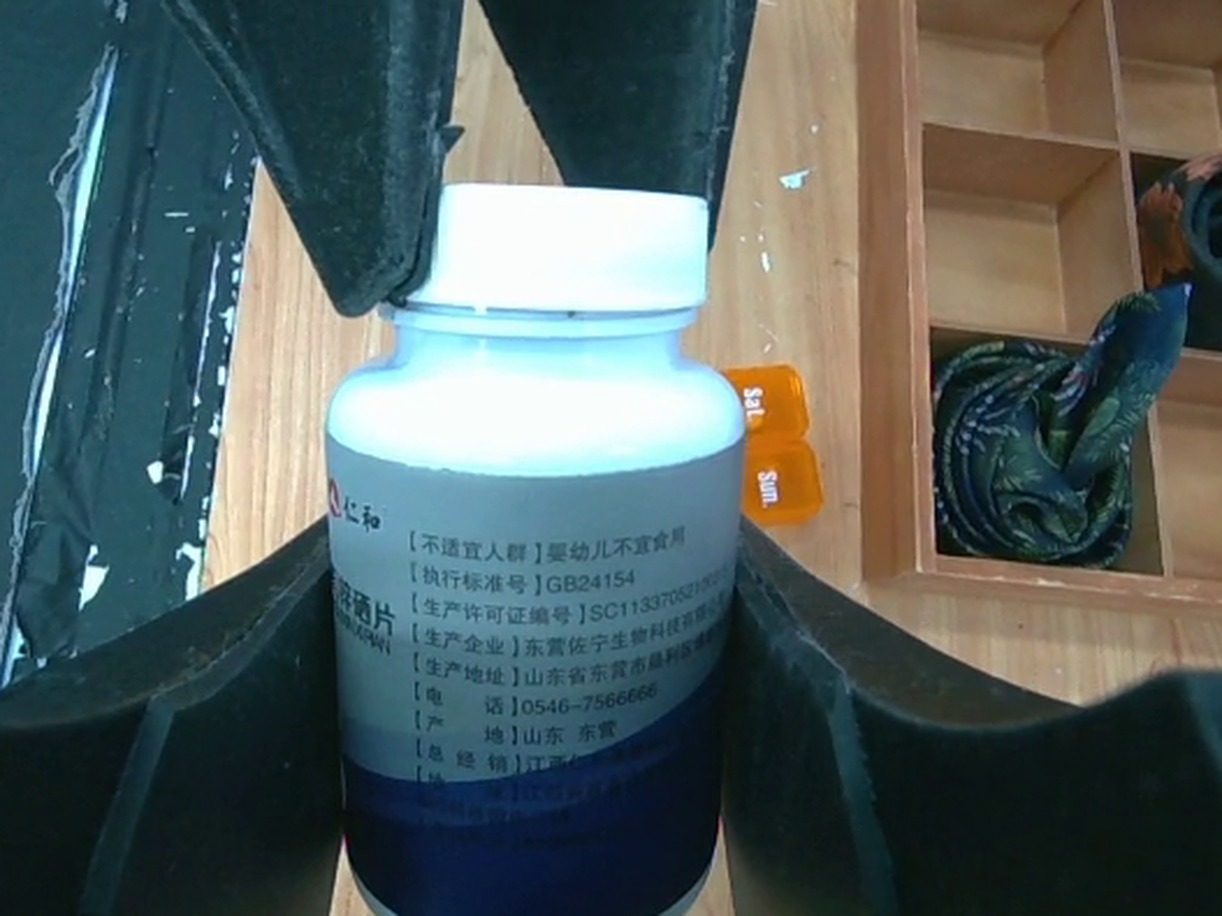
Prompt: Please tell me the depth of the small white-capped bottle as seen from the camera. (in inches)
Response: 3.4

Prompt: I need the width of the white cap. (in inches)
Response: 0.5

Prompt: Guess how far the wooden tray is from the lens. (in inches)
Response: 16.1

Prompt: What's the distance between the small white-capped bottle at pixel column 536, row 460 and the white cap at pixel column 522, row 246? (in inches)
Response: 0.8

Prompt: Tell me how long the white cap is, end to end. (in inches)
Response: 1.1

